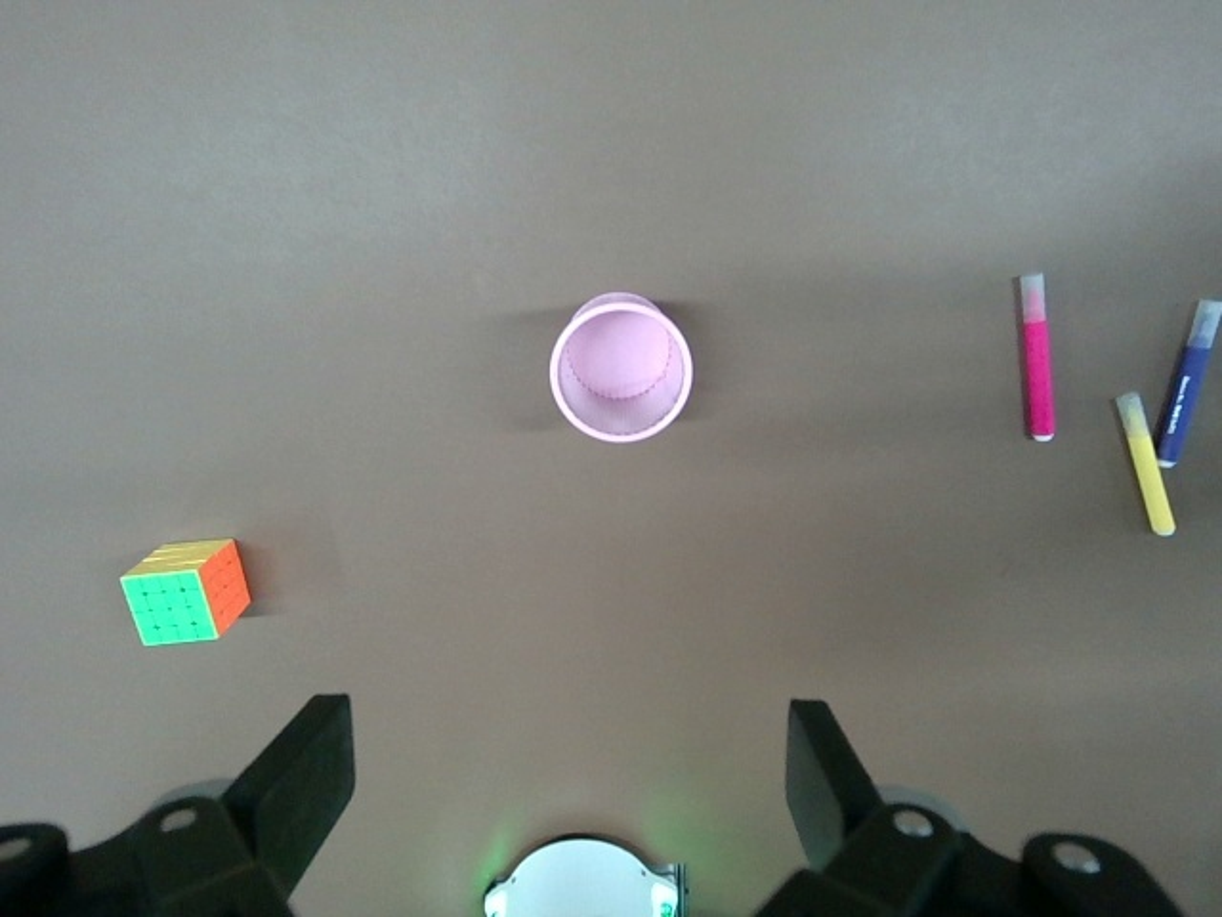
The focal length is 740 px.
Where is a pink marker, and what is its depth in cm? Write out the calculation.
Location: (1041, 415)
Edges: (1032, 276), (1042, 440)
Apparent size = sqrt((1042 - 1032)**2 + (440 - 276)**2) = 164 px
Real size ~ 12.8 cm
Depth = focal length * real size / apparent size = 740 * 12.8 / 164 = 57.8 cm
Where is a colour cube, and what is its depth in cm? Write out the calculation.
Location: (188, 591)
Edges: (179, 542), (191, 641)
Apparent size = sqrt((191 - 179)**2 + (641 - 542)**2) = 100 px
Real size ~ 8.1 cm
Depth = focal length * real size / apparent size = 740 * 8.1 / 100 = 59.9 cm
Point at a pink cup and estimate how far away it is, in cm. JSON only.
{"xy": [621, 358], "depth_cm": 55.6}
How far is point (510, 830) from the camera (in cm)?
70.5
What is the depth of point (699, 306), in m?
0.554
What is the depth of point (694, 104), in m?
0.511
